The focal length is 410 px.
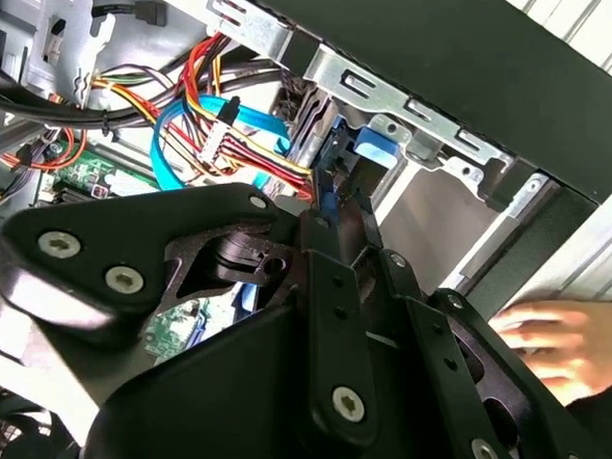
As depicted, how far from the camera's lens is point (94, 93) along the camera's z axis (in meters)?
0.292

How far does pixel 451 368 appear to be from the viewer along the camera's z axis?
86mm

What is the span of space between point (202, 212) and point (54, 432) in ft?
1.193

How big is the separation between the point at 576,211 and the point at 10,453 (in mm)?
417

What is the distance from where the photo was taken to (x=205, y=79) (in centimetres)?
22.6

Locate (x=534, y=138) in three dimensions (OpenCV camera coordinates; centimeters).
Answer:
(8.0, -3.2, 14.2)

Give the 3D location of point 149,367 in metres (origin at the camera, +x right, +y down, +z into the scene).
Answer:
(-0.027, 0.024, 0.070)

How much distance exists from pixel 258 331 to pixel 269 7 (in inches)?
3.75

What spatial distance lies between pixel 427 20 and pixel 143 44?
0.733 ft

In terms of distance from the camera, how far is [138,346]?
0.073m

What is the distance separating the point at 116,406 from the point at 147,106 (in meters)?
0.207

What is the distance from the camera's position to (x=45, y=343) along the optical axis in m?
0.066

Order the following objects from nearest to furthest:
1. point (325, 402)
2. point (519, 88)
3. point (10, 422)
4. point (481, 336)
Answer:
point (325, 402)
point (481, 336)
point (519, 88)
point (10, 422)

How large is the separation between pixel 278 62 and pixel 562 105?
96mm

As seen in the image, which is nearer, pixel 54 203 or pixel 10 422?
pixel 54 203

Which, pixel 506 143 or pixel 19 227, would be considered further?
pixel 506 143

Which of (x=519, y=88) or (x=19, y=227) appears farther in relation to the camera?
(x=519, y=88)

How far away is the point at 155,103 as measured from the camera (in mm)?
247

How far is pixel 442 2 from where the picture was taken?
12.2cm

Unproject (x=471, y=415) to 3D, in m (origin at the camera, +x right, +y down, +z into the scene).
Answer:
(0.030, 0.034, 0.074)

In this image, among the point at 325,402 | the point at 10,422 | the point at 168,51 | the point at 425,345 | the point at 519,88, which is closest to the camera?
the point at 325,402

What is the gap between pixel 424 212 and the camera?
0.881 feet

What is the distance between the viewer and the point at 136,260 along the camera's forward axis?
74 millimetres
